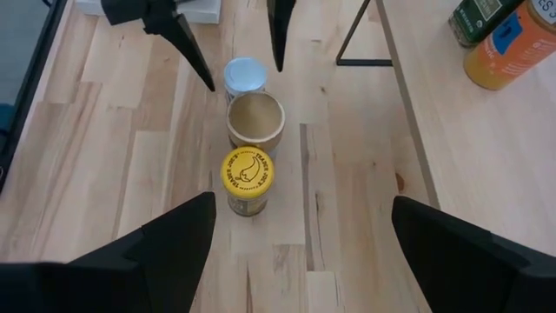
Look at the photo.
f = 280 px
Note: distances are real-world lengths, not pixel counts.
What's the distance between point [461, 184] and point [191, 264]?

22.9 cm.

Quick one: depth of point [387, 267]?

34.4 cm.

Who's closer to the camera, point [43, 43] or point [461, 184]?

Point [461, 184].

quick q: point [241, 131] farther from cam than point [372, 57]? (Y/N)

N.

How far does point [241, 131] sit from point [372, 57]?

30.2 cm.

Checking: how far is point [101, 134] from my camera right now?

36.9 cm.

